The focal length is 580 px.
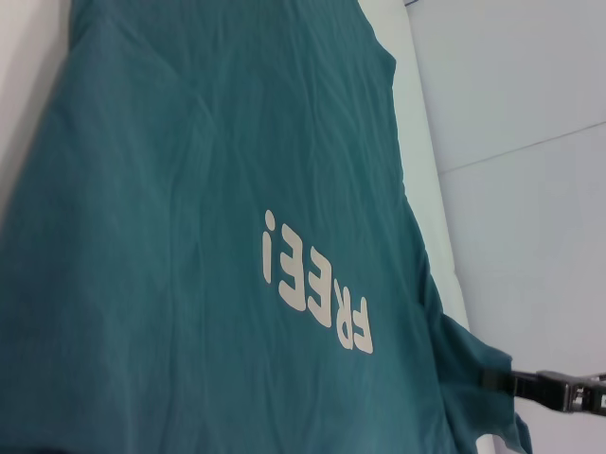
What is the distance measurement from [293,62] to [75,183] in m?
0.308

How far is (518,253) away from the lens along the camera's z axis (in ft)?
2.935

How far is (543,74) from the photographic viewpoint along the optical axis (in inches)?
38.00

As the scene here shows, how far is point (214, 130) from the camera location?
0.303 metres

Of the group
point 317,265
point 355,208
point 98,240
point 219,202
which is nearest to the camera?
point 98,240

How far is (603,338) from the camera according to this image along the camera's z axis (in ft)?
2.629

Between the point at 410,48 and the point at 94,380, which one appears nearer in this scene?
the point at 94,380

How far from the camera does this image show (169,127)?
269mm

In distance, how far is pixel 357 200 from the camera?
525 millimetres

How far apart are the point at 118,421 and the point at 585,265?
81.6 centimetres

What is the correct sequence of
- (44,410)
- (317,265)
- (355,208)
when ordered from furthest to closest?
1. (355,208)
2. (317,265)
3. (44,410)

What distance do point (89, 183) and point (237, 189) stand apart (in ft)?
0.435

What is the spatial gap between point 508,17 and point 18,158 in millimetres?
1019

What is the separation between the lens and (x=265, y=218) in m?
0.350

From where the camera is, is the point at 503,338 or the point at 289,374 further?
the point at 503,338

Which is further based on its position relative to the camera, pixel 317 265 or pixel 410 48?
pixel 410 48

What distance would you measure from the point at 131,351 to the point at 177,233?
0.237 feet

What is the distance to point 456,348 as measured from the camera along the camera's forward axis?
24.04 inches

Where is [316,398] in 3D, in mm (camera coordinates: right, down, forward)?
(12, 101, 347)

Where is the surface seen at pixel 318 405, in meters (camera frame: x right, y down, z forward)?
(0.013, 0.104, 0.345)

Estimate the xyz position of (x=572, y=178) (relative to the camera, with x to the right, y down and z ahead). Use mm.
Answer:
(421, -81, 892)

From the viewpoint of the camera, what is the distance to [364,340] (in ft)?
1.473

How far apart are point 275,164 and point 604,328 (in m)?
0.634
